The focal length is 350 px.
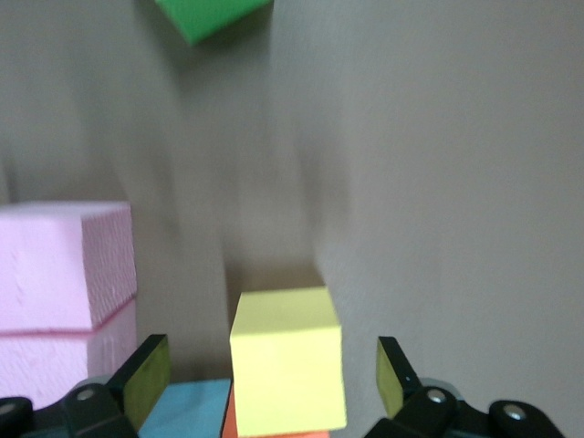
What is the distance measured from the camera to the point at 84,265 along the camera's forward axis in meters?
0.18

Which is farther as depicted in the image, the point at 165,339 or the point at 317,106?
the point at 317,106

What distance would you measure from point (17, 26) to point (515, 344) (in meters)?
0.39

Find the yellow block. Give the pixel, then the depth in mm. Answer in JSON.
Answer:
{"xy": [287, 359], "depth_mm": 166}

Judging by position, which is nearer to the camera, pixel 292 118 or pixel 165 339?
pixel 165 339

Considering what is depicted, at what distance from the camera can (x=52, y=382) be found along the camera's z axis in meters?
0.18

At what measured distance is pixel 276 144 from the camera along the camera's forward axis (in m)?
0.23

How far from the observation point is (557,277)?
0.25m

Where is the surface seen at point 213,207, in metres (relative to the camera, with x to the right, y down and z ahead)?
(-0.054, -0.010, 0.231)

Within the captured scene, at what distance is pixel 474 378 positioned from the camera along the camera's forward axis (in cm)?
25.7

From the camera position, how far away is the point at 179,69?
0.22 meters

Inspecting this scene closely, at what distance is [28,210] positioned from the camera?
199 millimetres

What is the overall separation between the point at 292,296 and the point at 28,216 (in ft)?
0.49

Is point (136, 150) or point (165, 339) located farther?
point (136, 150)

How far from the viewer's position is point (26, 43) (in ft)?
0.69

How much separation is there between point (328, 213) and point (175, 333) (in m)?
0.13

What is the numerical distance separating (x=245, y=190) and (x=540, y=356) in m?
0.24

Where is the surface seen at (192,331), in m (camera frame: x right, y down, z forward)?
(-0.071, 0.075, 0.244)
